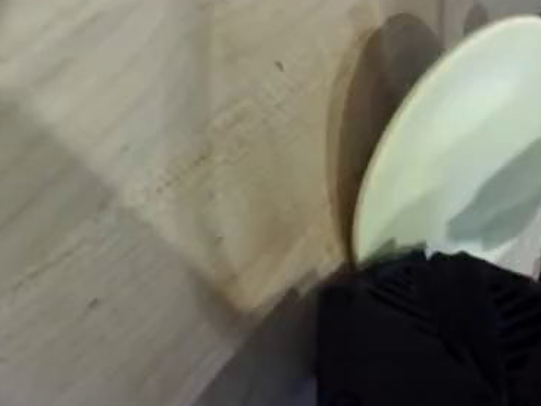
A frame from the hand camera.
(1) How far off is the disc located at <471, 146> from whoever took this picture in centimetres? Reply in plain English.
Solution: About 18.2 cm.
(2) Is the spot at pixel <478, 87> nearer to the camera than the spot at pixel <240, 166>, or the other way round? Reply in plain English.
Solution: It's the spot at pixel <240, 166>.
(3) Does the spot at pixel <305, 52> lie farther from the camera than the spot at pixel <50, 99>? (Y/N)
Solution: Y.
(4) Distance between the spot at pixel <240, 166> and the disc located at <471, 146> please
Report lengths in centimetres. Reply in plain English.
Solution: Estimated: 9.3 cm.
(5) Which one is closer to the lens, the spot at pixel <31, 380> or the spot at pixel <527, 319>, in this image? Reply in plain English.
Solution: The spot at pixel <31, 380> is closer to the camera.
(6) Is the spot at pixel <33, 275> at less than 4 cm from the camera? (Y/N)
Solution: N.
